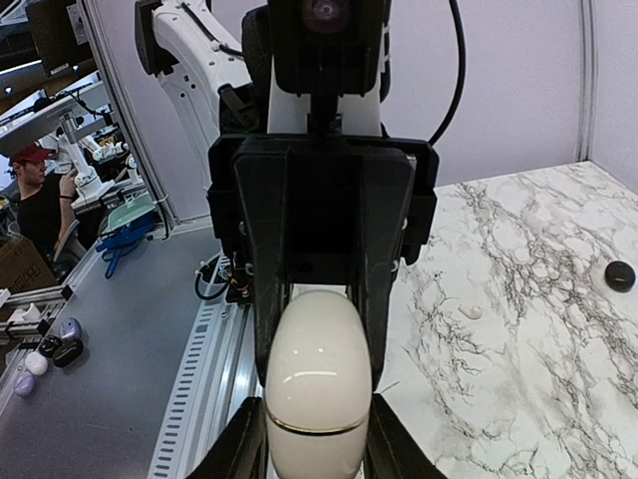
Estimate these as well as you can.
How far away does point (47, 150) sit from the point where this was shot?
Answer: Depth: 136.9cm.
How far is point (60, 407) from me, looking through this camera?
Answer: That's 38.0cm.
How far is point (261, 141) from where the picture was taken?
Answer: Roughly 14.0cm.
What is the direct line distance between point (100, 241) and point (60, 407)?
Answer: That's roughly 50.8cm.
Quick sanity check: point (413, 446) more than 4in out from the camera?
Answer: no
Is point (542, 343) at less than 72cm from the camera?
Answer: yes
